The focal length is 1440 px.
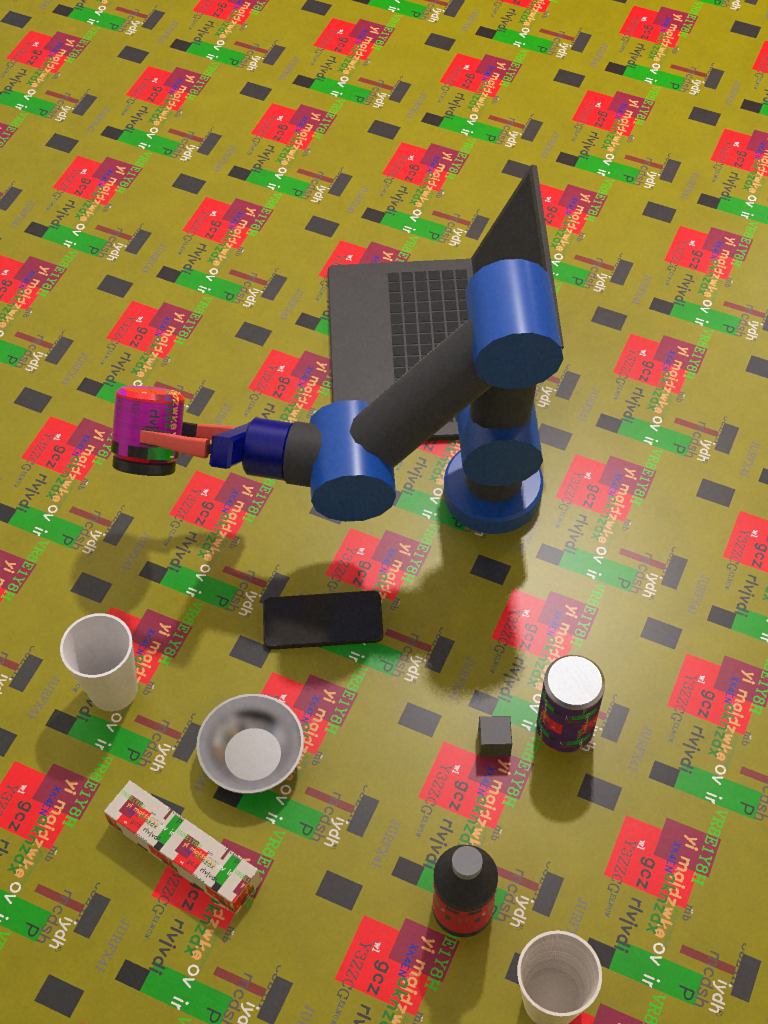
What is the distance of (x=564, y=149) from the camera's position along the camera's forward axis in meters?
2.169

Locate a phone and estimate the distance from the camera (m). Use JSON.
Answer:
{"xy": [322, 620], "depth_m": 1.729}

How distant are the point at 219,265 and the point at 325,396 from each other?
284 millimetres

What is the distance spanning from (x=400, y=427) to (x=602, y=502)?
1.202 feet

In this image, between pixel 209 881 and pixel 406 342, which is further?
pixel 406 342

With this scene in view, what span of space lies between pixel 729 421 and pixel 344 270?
57.2cm

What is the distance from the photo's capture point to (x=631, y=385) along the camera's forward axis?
75.75 inches

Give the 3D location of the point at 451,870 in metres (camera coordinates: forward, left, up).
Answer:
(1.437, -0.067, -0.358)

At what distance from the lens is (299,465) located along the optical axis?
1.614m

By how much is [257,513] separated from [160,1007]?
0.613 meters

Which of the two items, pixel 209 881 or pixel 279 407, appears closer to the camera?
pixel 209 881

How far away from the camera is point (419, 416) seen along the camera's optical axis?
157.1 centimetres

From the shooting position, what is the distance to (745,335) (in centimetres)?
196.8

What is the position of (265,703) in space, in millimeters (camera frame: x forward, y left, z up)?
(1650, 136, -219)

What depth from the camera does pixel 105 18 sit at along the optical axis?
2351 millimetres

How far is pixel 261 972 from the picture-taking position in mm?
1512

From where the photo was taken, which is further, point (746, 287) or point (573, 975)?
point (746, 287)

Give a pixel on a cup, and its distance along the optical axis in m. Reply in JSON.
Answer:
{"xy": [101, 654], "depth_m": 1.675}

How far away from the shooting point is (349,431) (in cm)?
160.3
